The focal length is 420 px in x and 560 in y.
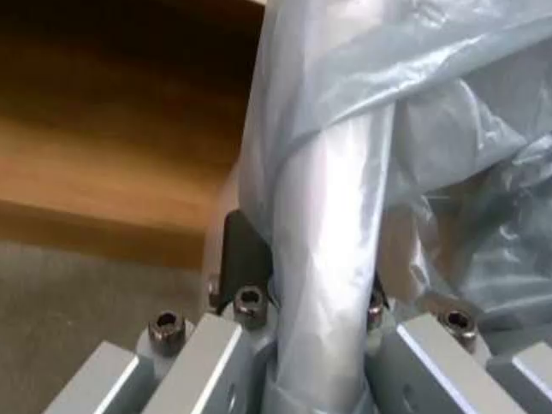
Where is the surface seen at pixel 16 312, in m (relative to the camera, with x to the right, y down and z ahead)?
(-0.242, 0.074, 0.378)

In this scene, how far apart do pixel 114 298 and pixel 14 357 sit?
97mm

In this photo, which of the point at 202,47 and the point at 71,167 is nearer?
the point at 71,167

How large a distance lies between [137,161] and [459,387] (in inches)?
15.78

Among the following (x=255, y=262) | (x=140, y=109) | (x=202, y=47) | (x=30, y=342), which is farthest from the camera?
(x=202, y=47)

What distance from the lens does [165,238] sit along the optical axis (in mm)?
417

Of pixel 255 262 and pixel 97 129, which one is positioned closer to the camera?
pixel 255 262

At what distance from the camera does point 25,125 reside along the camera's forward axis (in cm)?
39.1

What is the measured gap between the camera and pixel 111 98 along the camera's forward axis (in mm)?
456

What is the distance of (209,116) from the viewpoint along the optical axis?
512mm

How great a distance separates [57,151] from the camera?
394mm

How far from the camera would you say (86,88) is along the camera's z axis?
1.473ft

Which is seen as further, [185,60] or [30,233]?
[185,60]

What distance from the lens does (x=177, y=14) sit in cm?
58.1

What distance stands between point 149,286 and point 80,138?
0.444ft

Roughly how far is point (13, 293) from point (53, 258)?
44mm

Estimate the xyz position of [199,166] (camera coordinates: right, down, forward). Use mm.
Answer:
(-85, -34, 465)

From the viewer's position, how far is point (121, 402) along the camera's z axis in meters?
0.08

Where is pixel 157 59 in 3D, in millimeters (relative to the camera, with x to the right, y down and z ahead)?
(-149, -140, 521)

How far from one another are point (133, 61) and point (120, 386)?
47.3 centimetres

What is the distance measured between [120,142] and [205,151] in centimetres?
9.6

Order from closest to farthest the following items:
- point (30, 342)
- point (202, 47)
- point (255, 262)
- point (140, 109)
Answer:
point (255, 262) → point (30, 342) → point (140, 109) → point (202, 47)

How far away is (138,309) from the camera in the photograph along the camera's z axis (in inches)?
16.94
